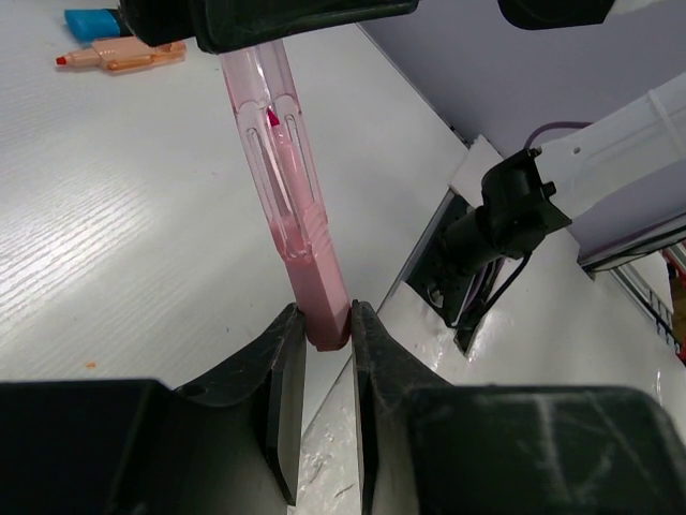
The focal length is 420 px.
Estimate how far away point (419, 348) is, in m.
0.418
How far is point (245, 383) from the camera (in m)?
0.077
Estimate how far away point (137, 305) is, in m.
0.282
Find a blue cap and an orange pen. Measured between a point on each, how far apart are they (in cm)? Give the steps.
Blue cap: pixel (89, 24), depth ≈ 33.6 cm
Orange pen: pixel (115, 54), depth ≈ 34.2 cm
Offset across the image ≈ 2.8 cm
Depth offset = 34.2 − 33.6 = 0.6 cm
Total distance = √(offset across the image² + depth offset²) = √(2.8² + 0.6²) = 2.9 cm
